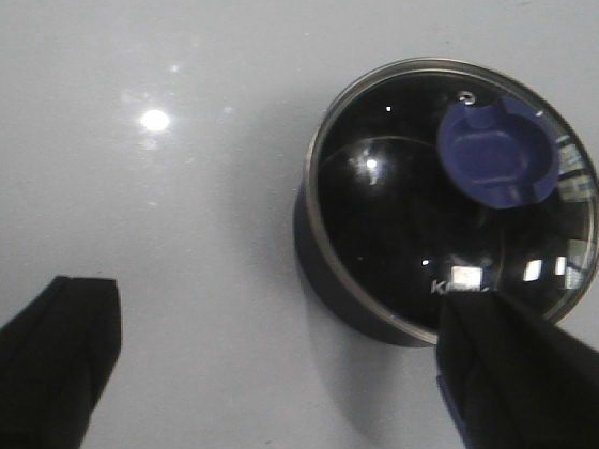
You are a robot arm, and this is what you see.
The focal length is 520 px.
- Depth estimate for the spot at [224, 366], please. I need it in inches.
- Close to 13.2 inches.
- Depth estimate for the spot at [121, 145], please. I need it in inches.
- Close to 14.5 inches.
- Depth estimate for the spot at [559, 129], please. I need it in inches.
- Close to 12.4 inches.
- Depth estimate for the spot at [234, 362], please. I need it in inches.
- Close to 13.3 inches.
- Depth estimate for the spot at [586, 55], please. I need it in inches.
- Close to 18.1 inches.
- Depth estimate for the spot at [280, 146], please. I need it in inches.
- Close to 15.3 inches.
